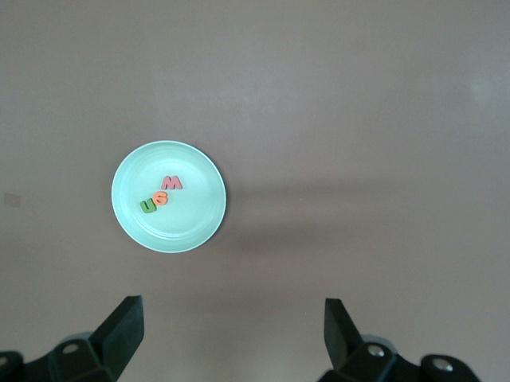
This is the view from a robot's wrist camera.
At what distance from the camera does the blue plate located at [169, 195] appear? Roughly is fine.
55 centimeters.

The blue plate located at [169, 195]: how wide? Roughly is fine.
20 centimeters.

